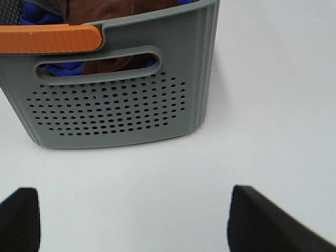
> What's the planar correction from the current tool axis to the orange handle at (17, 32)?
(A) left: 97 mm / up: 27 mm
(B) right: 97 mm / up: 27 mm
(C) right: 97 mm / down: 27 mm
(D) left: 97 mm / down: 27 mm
A
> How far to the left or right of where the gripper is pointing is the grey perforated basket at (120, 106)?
Left: 10 mm
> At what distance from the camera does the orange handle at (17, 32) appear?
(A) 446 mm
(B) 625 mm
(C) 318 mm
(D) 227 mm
C
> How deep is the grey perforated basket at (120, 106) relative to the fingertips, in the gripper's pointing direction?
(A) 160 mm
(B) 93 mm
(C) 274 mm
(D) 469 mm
C
